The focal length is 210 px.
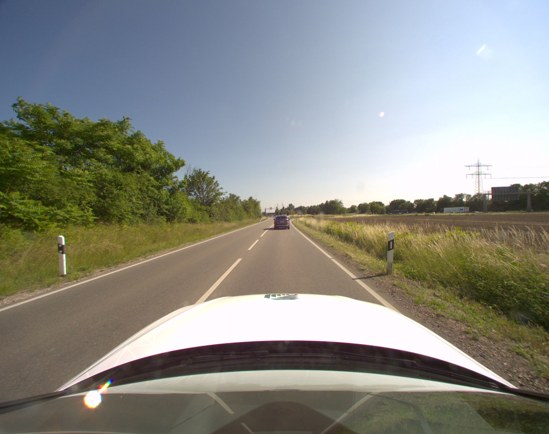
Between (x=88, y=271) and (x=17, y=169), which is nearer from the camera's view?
(x=88, y=271)

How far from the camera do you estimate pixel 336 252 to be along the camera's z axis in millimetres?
8273

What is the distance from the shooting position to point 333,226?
1698cm

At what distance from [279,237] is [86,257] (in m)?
9.95

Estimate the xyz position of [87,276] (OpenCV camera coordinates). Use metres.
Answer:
(-5.22, 1.64, 5.61)

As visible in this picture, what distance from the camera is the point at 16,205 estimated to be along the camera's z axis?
27.7ft

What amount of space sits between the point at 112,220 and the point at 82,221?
5.52 feet

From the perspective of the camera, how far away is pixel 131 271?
19.4 feet

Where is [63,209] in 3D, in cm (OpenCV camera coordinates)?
(-990, -28, 948)

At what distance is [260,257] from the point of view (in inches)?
298

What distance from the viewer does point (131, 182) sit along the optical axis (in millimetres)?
13311

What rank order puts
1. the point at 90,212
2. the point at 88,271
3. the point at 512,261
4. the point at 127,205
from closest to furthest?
the point at 512,261 < the point at 88,271 < the point at 90,212 < the point at 127,205

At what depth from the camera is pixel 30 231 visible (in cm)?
819

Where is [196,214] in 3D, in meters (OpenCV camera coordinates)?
(-8.86, -0.17, 22.17)

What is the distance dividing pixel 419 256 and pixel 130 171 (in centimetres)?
1909

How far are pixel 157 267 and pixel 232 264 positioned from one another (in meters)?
2.19

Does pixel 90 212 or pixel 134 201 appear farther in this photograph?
pixel 134 201

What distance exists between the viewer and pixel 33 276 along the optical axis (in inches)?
204

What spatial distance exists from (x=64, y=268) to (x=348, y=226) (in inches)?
517

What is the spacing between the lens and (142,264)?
6.84 metres

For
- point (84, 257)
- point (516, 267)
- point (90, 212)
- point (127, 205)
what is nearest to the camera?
point (516, 267)

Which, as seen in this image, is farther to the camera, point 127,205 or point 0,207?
point 127,205

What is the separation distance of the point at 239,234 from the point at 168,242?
271 inches
